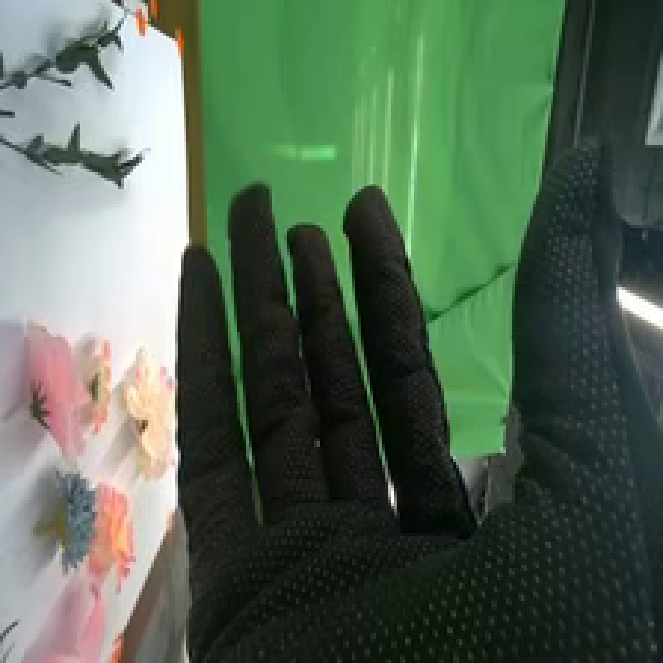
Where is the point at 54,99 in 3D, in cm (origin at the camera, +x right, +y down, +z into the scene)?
(-17.7, -8.2, 20.9)

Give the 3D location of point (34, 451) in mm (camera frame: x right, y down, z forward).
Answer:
(-179, 41, 197)

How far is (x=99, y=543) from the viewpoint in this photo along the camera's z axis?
0.804 ft

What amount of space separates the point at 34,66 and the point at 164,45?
0.568 ft

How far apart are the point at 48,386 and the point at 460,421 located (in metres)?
1.05

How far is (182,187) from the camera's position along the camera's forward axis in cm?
39.8

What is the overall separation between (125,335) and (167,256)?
0.09 meters

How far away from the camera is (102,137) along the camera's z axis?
10.03 inches

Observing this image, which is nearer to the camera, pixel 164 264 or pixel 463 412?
pixel 164 264

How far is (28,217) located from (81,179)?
48 millimetres

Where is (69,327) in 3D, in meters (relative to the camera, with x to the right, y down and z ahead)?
(-0.179, -0.001, 0.223)

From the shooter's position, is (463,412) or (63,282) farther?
(463,412)

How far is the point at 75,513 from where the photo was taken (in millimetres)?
204

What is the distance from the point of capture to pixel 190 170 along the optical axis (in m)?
0.43

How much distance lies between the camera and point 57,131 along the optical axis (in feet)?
0.69

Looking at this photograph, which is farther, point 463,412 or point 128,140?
point 463,412

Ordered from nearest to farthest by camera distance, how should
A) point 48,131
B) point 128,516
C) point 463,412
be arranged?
point 48,131, point 128,516, point 463,412

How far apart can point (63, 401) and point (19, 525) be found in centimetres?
4.6

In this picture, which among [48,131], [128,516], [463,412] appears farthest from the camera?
[463,412]

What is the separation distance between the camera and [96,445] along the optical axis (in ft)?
0.83

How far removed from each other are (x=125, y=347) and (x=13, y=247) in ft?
0.37

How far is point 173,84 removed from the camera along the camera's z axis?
371mm

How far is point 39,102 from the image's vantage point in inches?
7.82
